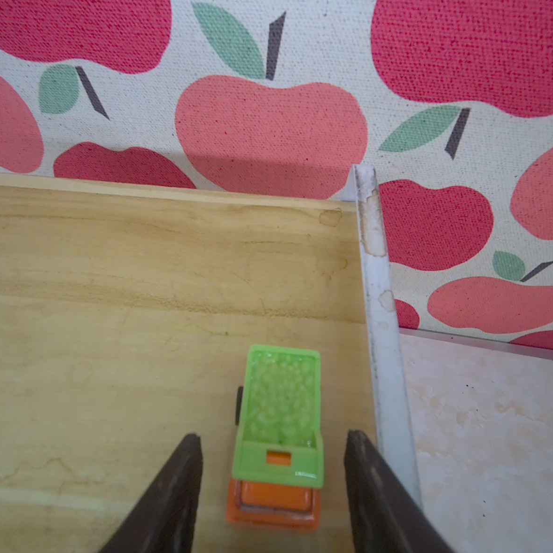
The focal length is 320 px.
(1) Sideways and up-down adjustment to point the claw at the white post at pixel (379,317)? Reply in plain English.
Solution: 4.1 centimetres right and 2.0 centimetres up should do it.
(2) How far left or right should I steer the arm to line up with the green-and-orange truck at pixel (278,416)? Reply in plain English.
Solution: Close to 0.3 centimetres right.
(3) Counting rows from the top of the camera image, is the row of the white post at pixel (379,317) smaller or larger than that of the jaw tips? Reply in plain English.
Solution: The row number is smaller for the white post at pixel (379,317).
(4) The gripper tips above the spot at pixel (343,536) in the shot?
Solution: Yes.
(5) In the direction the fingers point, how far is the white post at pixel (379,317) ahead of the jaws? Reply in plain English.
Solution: 3.5 centimetres forward.
